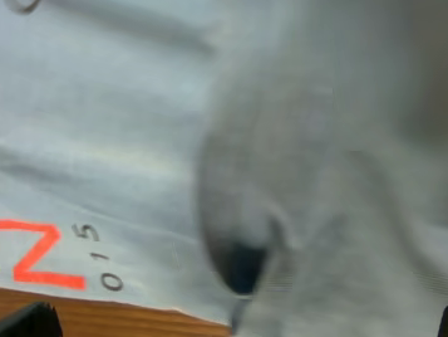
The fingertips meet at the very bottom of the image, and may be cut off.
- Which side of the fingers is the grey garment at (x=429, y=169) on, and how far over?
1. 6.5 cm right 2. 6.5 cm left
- 1
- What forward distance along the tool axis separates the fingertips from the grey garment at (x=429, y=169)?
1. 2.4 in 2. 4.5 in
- 1
